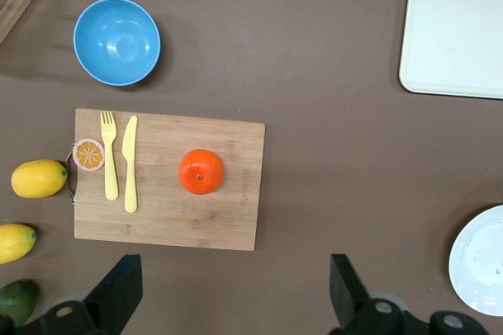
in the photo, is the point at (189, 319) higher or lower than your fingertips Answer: lower
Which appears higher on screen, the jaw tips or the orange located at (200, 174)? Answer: the orange located at (200, 174)
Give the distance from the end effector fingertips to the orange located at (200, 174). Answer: 357 mm
